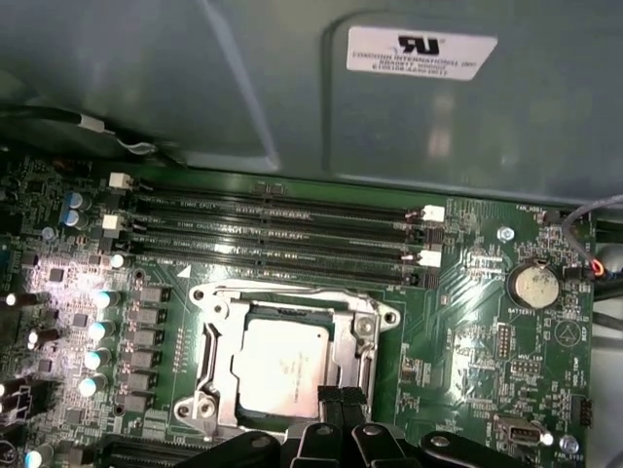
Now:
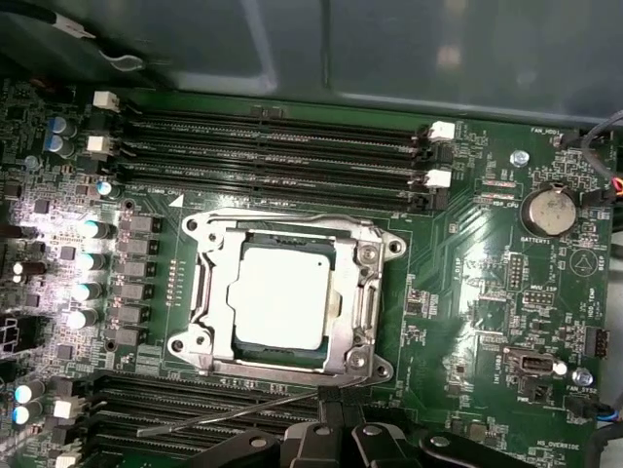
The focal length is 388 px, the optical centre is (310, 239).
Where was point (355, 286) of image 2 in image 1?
[353, 356]
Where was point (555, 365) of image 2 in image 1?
[542, 435]
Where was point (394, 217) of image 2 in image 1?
[389, 289]
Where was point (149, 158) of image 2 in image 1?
[159, 231]
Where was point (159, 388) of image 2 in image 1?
[165, 454]
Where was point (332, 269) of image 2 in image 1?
[331, 340]
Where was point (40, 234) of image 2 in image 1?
[54, 301]
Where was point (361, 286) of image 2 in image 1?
[358, 355]
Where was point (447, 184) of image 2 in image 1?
[438, 264]
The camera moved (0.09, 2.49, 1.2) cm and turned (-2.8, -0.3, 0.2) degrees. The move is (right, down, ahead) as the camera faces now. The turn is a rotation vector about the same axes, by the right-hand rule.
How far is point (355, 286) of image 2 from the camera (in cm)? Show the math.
Match in image 1: (353, 356)
Lens distortion: small
With the camera's turn undone = (353, 356) rotated by (2.8, 0.3, -0.2) degrees = (355, 336)
Shift in y = 336 - 286 = 50 px
Pixels from centre = 336 - 239 = 97 px
Depth = (focal length · move down - pixels from centre · move ahead) / shift = (388 · 2.49 - 97 · 1.2) / 50 = (966.12 - 116.4) / 50 = 849.72 / 50 = 17.0 cm
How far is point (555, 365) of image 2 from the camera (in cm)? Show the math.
Match in image 1: (542, 435)
Lens distortion: small
With the camera's turn undone = (542, 435) rotated by (2.8, 0.3, -0.2) degrees = (540, 412)
Shift in y = 412 - 365 = 47 px
Pixels from centre = 412 - 239 = 173 px
Depth = (focal length · move down - pixels from centre · move ahead) / shift = (388 · 2.49 - 173 · 1.2) / 47 = (966.12 - 207.6) / 47 = 758.52 / 47 = 16.1 cm
